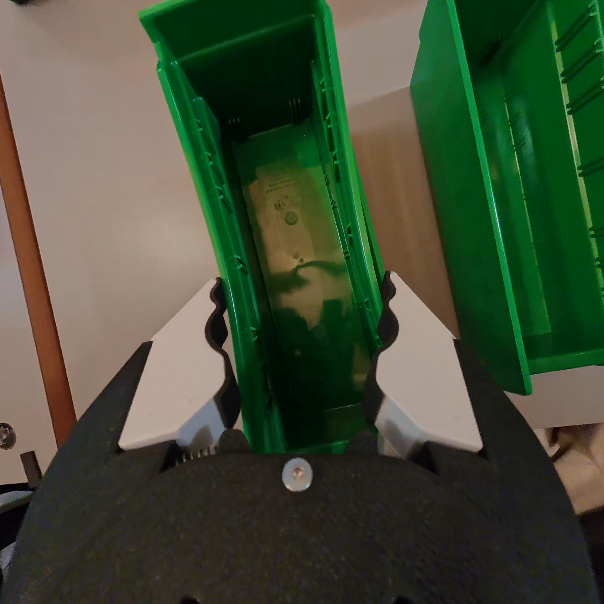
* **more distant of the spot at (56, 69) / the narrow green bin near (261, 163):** spot at (56, 69)
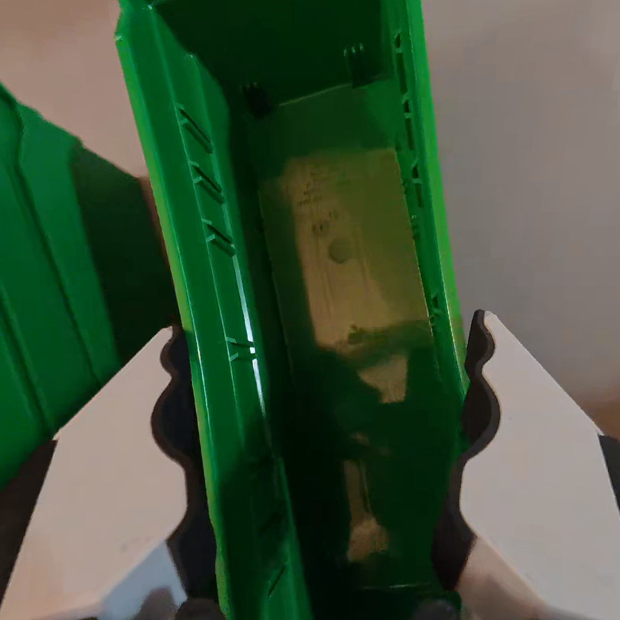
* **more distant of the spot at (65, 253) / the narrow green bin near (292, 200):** narrow green bin near (292, 200)
